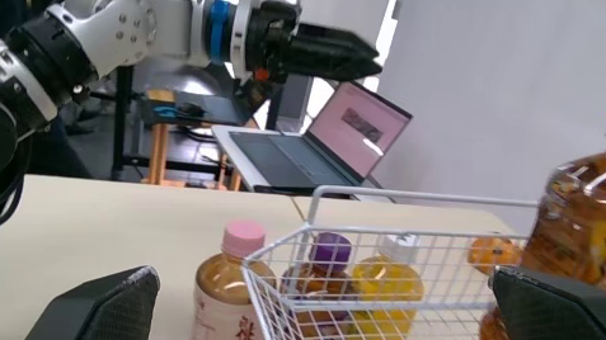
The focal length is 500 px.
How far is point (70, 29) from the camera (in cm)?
33.9
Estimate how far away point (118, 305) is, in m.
0.080
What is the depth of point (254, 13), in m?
0.369
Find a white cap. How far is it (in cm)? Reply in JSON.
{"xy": [399, 249], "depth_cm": 38.5}
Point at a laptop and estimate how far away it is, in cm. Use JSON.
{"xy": [360, 124], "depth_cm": 119.5}
